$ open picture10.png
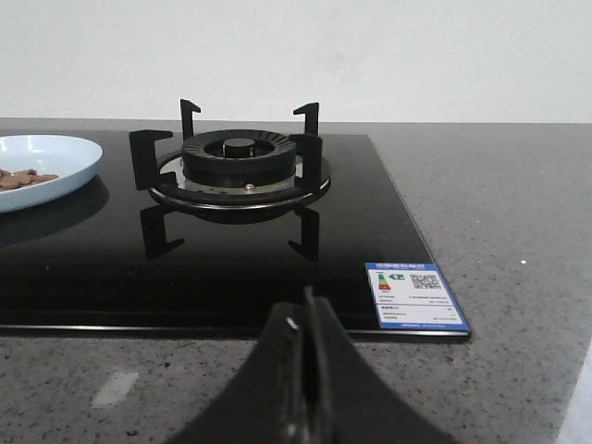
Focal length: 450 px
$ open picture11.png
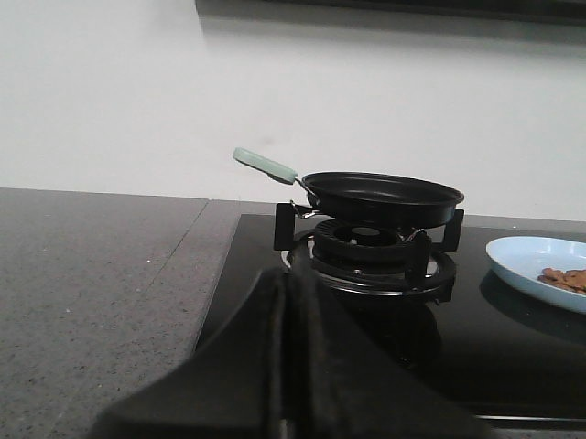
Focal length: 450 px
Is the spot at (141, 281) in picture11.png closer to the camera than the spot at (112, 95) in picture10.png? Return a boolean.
true
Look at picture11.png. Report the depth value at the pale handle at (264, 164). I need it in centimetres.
42.0 cm
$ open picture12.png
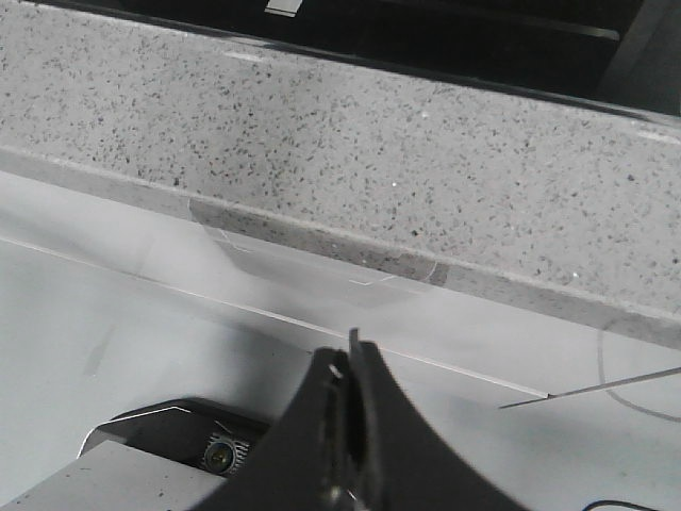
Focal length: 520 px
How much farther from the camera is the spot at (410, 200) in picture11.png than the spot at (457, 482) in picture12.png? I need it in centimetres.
44.3 cm
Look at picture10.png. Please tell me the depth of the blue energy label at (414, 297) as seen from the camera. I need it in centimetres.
26.4 cm
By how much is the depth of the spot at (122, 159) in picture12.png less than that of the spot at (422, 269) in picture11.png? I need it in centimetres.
15.4 cm
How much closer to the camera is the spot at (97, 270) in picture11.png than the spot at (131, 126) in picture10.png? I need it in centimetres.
23.9 cm
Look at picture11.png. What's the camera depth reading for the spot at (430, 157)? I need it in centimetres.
74.0 cm
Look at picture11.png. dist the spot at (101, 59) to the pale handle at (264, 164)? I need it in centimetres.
40.9 cm
